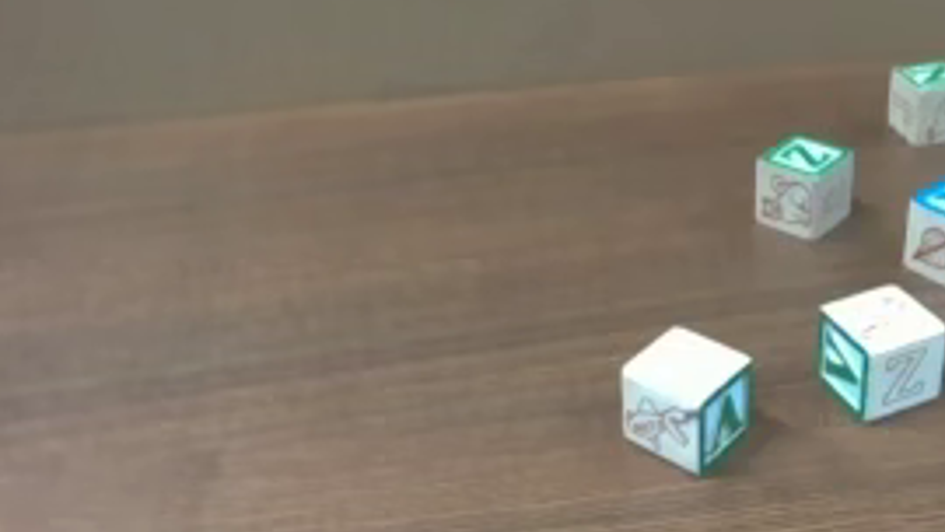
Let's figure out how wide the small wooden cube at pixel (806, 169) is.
around 3.9 cm
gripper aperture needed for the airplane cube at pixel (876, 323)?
around 4.3 cm
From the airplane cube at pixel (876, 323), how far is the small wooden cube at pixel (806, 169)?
around 11.0 cm
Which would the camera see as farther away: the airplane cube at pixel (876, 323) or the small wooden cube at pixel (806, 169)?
the small wooden cube
